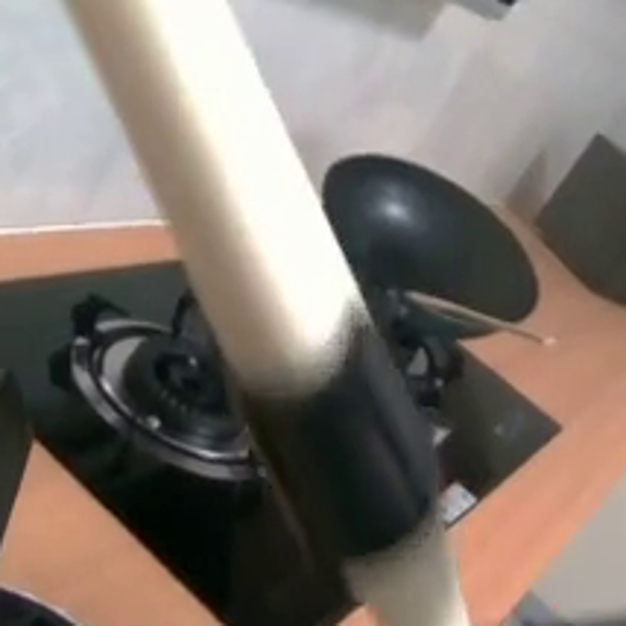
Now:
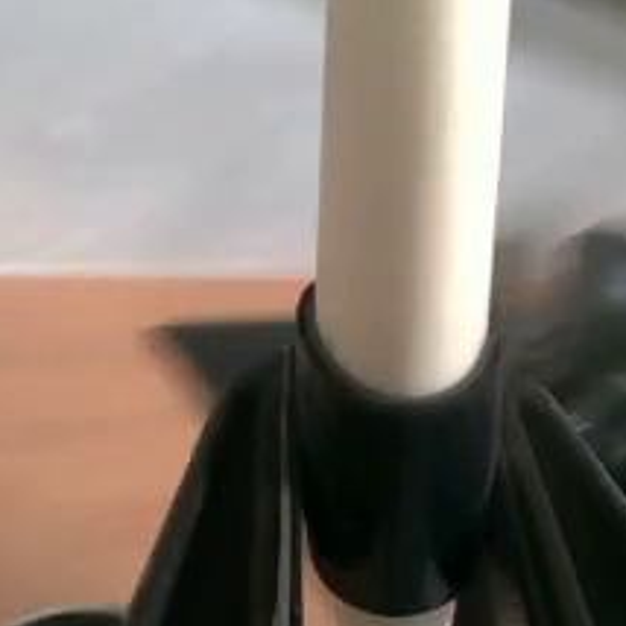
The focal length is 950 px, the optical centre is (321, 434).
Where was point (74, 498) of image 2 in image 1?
out of view
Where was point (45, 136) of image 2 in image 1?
out of view
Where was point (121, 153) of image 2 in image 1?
out of view
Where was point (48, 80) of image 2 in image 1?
out of view
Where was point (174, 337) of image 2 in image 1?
out of view
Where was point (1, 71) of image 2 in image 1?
out of view
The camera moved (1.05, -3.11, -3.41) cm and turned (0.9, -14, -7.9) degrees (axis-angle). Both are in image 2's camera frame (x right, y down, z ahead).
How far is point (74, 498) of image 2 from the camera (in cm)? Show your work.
In image 1: out of view, so can't triangulate
Depth by eye ≈ 66.3 cm
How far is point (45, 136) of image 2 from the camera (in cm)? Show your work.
In image 1: out of view, so can't triangulate
Depth by eye ≈ 73.5 cm
